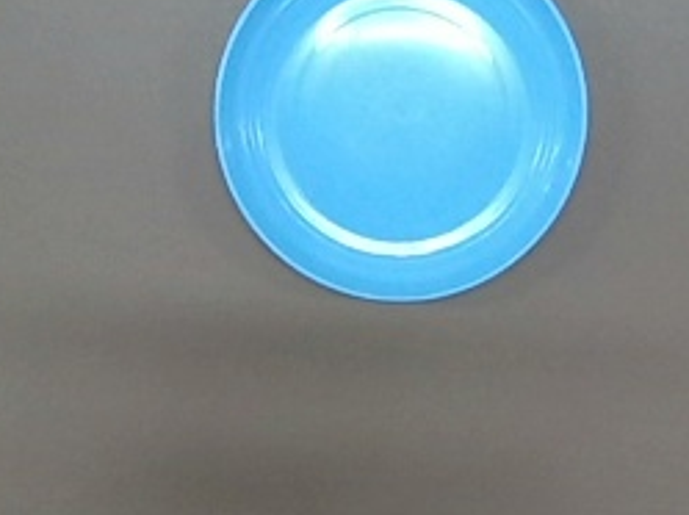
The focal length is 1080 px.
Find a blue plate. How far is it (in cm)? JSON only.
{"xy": [399, 106], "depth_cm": 58.4}
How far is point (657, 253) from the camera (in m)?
0.609
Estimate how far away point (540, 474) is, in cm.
63.3
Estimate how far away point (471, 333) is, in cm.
61.7
